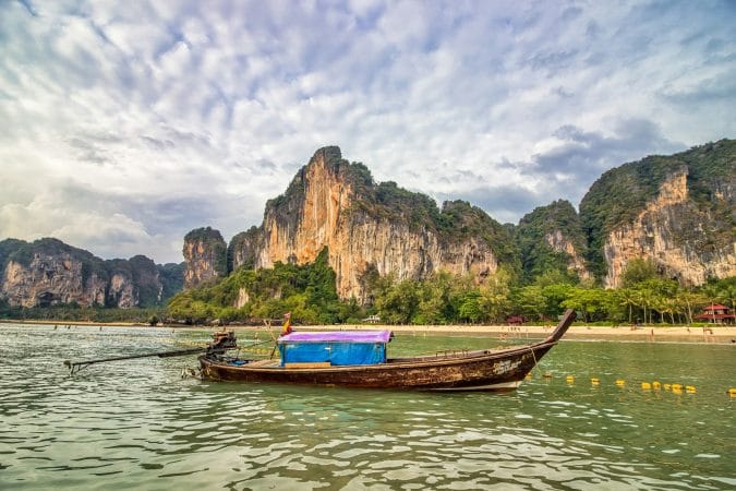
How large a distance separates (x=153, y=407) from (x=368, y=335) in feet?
25.3

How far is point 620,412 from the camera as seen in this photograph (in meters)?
12.2

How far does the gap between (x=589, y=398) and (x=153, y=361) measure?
25.2 meters

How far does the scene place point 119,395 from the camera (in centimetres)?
1463

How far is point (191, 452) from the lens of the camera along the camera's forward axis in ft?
27.3

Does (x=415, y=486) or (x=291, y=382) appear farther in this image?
(x=291, y=382)

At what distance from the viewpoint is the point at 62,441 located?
29.9 feet

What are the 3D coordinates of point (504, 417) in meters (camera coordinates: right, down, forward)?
(3.72, 4.68, 11.49)

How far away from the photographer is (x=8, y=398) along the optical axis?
1376 cm

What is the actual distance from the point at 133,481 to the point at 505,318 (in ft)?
260

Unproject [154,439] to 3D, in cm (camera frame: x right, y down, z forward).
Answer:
(-470, 426, 927)

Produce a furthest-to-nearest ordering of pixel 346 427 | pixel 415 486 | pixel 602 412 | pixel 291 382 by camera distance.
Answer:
pixel 291 382
pixel 602 412
pixel 346 427
pixel 415 486

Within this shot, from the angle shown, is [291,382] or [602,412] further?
[291,382]

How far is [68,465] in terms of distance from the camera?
7.64 metres

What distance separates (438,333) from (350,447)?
65400mm

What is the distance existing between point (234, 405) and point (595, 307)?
72.0 metres

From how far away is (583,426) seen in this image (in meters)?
10.6

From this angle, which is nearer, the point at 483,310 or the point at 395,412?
the point at 395,412

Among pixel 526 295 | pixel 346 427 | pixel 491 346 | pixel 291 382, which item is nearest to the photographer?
pixel 346 427

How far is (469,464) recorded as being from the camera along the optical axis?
7664mm

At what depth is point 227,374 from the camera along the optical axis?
17766mm

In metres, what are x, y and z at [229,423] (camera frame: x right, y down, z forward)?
(-3.51, 4.52, 10.67)

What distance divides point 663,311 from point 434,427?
6693 centimetres
